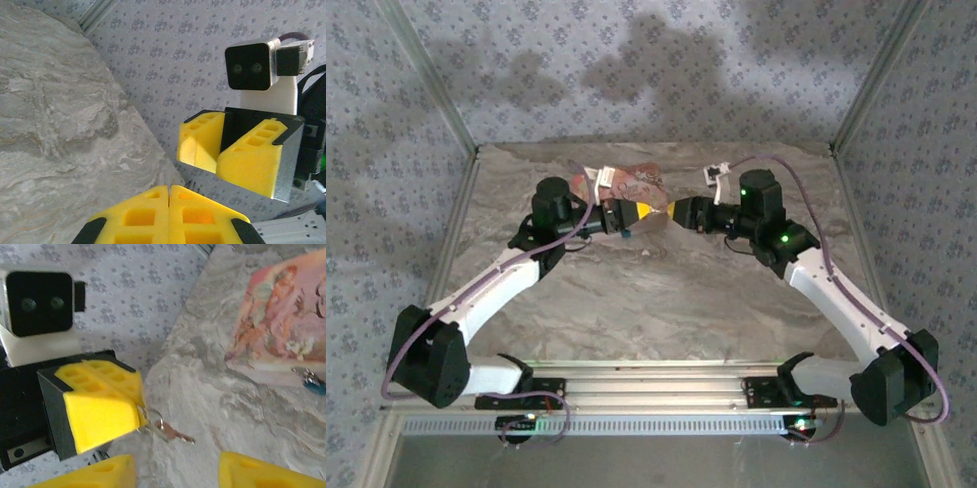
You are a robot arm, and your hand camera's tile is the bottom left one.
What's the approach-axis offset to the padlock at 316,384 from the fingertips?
around 214 mm

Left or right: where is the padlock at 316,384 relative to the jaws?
right

